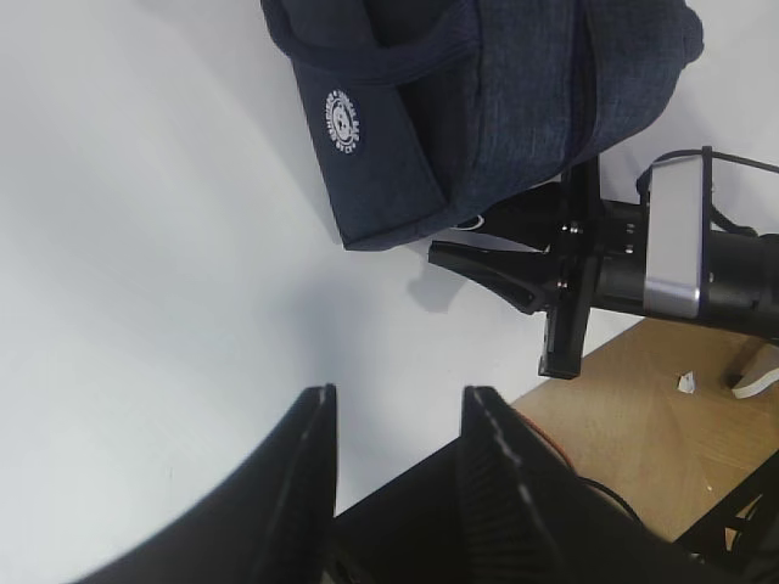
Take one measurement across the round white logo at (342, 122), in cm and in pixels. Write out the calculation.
Real size ≈ 3.4 cm
Edge pixels: (336, 90), (349, 153)
Size in pixels = √((349 - 336)² + (153 - 90)²) = 64 px
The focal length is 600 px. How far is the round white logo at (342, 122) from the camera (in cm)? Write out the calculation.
Distance from the camera = focal length × real size / size in pixels = 600 × 3.4 / 64 = 31.9 cm
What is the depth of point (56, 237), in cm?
33.6
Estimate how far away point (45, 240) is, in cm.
33.5
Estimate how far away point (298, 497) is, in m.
0.080
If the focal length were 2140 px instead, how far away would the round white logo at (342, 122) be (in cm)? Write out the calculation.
Distance from the camera = focal length × real size / size in pixels = 2140 × 3.4 / 64 = 113.7 cm
